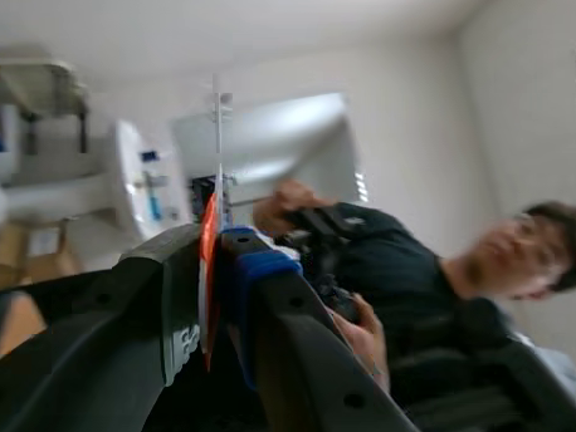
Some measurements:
From the lens, point [542, 47] is about 198 cm away.
Relative to the camera, point [180, 104] sits at a depth of 237 cm.
The actual distance between point [180, 104] and point [23, 322] is close to 191 cm.
